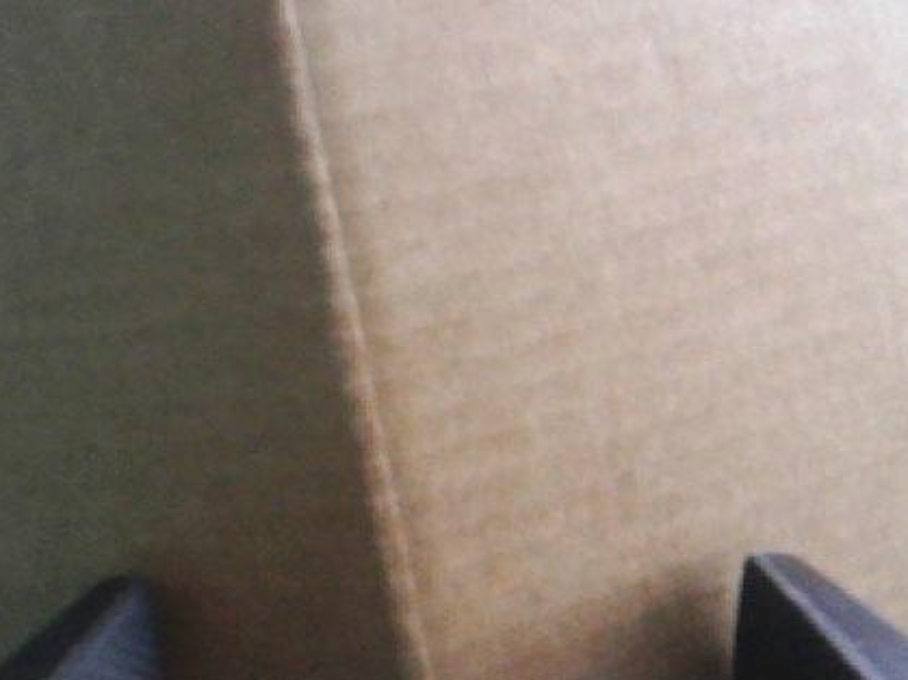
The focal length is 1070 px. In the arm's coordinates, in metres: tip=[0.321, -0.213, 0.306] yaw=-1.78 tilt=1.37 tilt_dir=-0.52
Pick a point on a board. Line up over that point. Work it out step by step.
Board: at (618, 286)
Going straight down, the gripper lands at: (450, 643)
Offset right in the picture: about -0.017 m (measured parallel to the ground, though from here the point appears right of the landing spot)
Offset up in the picture: about 0.022 m
Picture right, in the arm's axes = (cos(yaw), sin(yaw)) = (cos(-1.78), sin(-1.78)) = (-0.208, -0.978)
Picture up, in the arm's axes = (-sin(yaw), cos(yaw)) = (0.978, -0.208)
Move = offset right * picture right + offset up * picture up = -0.017 * (-0.208, -0.978) + 0.022 * (0.978, -0.208) = (0.025, 0.012) m
Target = tip + move = (0.321, -0.213) + (0.025, 0.012) = (0.346, -0.201) m
Distance to move = sqrt(0.025^2 + 0.012^2) = 0.028 m
Lined up to begin with (within 0.02 m)? 0.028 >= 0.02, so no
